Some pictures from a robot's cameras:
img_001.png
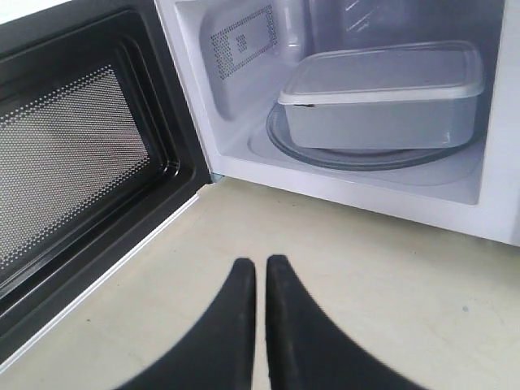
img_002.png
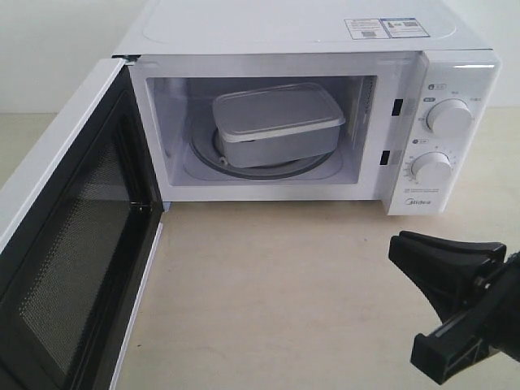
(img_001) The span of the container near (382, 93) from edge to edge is 17.3cm.
